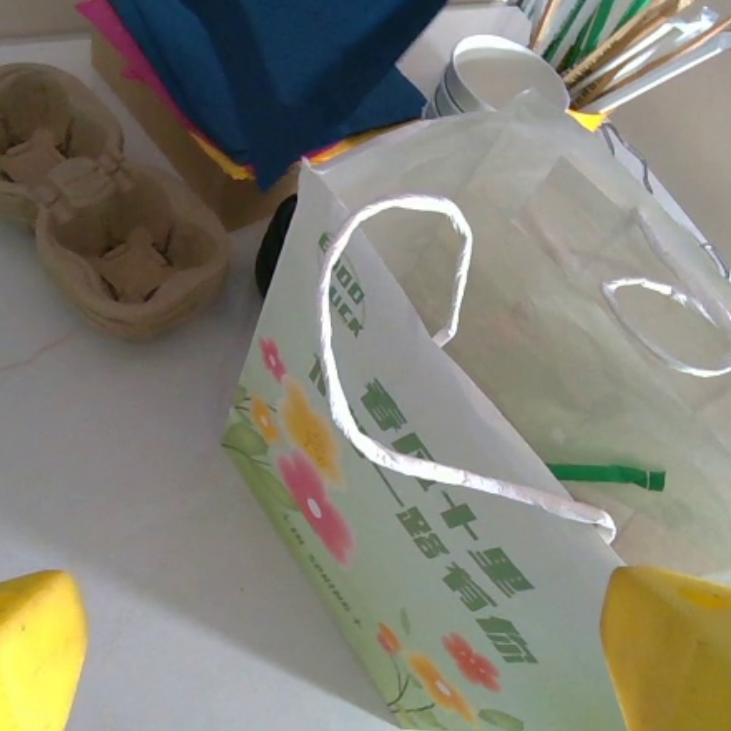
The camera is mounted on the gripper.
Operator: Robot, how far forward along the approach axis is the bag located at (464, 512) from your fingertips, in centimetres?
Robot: 10.4
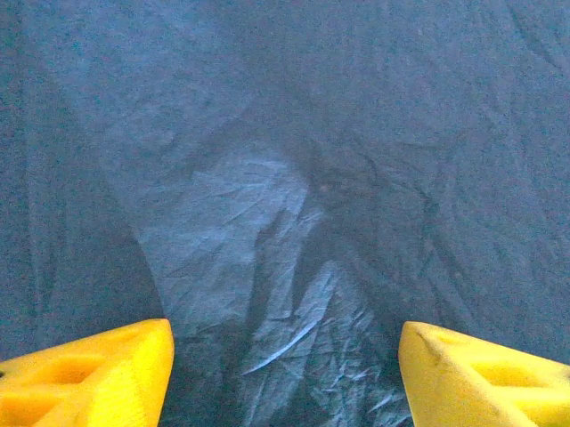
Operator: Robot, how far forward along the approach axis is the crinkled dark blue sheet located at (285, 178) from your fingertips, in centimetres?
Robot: 2.2
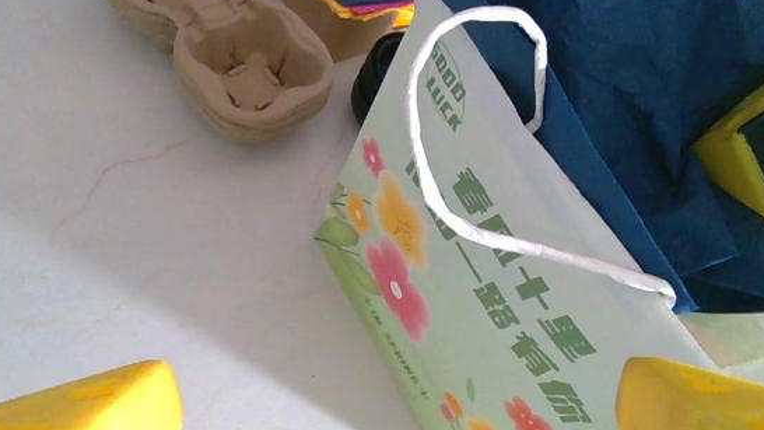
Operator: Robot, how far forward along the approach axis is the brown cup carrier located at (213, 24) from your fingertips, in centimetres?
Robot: 35.2
